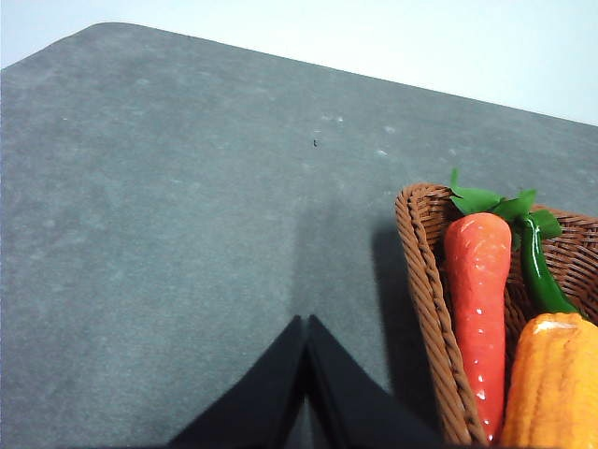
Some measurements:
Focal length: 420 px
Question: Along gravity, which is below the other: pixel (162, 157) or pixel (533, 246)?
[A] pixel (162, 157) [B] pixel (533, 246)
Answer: [A]

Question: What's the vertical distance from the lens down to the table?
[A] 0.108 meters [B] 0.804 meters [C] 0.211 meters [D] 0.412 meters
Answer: [C]

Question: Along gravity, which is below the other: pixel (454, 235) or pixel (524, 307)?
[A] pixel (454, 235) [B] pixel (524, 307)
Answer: [B]

